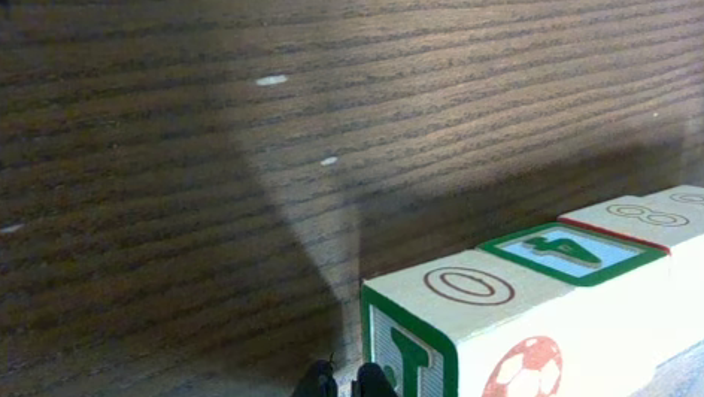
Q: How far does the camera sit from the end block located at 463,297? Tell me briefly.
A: Depth: 87 millimeters.
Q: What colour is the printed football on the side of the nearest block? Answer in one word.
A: Red
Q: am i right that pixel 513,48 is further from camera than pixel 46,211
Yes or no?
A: yes
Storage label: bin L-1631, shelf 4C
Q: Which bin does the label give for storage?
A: Bin L-1631
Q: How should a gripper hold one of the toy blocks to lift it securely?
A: Grip two opposite flat sides
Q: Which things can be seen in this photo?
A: A row of toy blocks on a dark wood-grain surface, with small dark gripper tips at the bottom edge.
